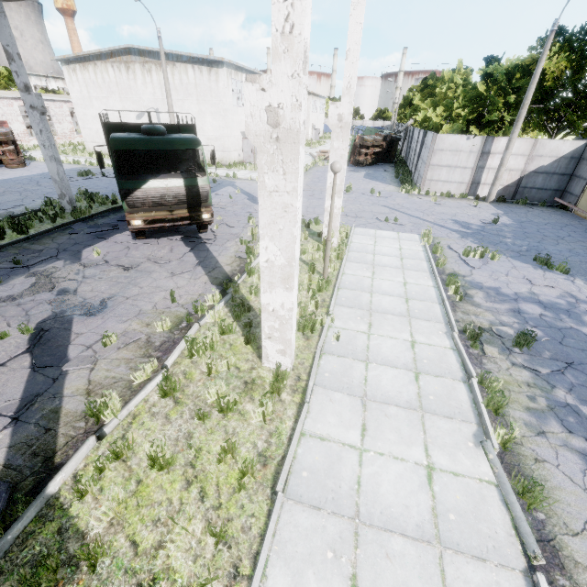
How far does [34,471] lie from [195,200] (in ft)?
28.1

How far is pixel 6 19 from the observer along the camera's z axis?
10.9 m

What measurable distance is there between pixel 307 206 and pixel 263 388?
13144 mm

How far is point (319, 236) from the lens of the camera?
12.6m

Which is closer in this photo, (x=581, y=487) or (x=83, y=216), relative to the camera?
(x=581, y=487)

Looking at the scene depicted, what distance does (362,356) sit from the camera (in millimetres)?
6441

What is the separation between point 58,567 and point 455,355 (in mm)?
7269

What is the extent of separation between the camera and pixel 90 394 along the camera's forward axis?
5.34m

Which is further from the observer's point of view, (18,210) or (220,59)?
(220,59)

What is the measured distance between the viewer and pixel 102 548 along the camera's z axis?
3.30 meters

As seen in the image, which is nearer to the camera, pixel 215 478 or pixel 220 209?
pixel 215 478

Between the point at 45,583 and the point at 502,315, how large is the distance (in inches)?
391

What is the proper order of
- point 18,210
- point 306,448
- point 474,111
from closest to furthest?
point 306,448 → point 18,210 → point 474,111

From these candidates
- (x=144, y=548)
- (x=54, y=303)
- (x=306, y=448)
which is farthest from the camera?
(x=54, y=303)

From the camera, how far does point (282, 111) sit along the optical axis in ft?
12.1

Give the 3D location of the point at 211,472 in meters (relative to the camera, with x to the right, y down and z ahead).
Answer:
(-1.19, 2.60, 4.26)

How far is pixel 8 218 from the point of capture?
12.0m

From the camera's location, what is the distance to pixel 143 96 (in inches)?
1056

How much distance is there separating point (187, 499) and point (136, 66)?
1328 inches

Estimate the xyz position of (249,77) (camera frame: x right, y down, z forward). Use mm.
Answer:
(-535, -2651, 3602)

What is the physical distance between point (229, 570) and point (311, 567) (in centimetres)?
94

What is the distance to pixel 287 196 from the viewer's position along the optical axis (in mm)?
4215

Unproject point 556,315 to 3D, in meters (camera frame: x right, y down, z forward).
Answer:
(7.23, 0.62, 8.07)
